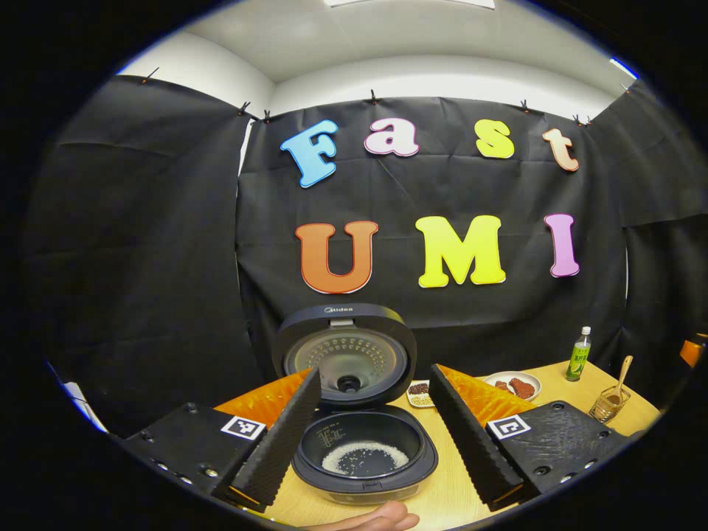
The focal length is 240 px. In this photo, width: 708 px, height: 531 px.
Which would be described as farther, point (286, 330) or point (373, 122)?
point (373, 122)

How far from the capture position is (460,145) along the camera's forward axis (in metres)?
0.75

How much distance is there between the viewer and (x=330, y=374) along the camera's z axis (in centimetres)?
34.3

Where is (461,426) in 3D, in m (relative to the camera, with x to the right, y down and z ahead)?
(0.045, 0.082, 0.073)

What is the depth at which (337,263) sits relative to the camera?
83.0cm

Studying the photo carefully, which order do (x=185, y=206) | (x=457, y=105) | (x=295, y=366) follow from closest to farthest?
(x=295, y=366) → (x=185, y=206) → (x=457, y=105)

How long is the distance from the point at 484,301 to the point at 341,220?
61.3 cm

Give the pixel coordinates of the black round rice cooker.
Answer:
(364, 457)

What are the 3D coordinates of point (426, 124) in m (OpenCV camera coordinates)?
(0.278, -0.669, 0.776)

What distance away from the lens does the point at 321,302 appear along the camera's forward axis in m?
0.83

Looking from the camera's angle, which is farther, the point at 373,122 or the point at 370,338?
the point at 373,122

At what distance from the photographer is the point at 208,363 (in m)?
0.69

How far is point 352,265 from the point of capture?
0.82 metres

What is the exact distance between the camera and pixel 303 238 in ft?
2.80

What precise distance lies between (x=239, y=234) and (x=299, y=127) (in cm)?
59.6

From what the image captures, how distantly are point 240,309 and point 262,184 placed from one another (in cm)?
58.3

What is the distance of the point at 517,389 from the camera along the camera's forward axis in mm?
461

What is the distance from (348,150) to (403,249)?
1.650ft
